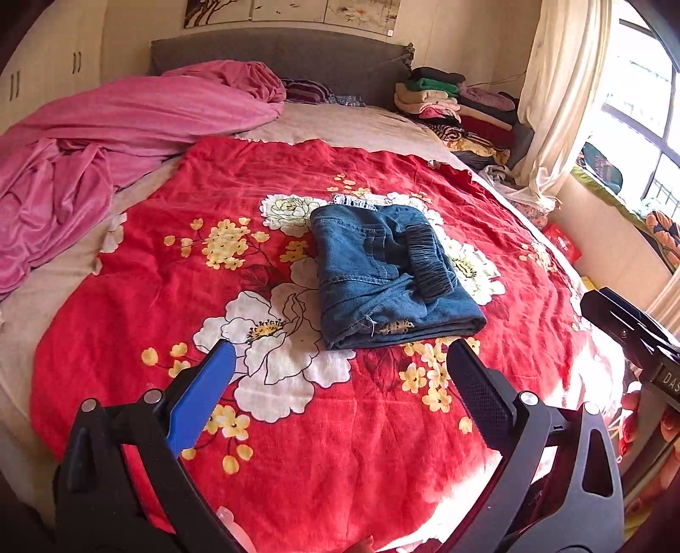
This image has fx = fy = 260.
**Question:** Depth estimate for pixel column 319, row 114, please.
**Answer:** 114.6 cm.

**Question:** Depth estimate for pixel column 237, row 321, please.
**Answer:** 23.6 cm.

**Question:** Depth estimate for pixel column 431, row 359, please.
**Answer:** 23.8 cm.

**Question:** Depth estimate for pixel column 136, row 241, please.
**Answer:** 28.5 cm.

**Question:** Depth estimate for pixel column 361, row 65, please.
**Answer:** 157.1 cm.

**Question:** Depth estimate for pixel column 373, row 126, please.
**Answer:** 108.5 cm.

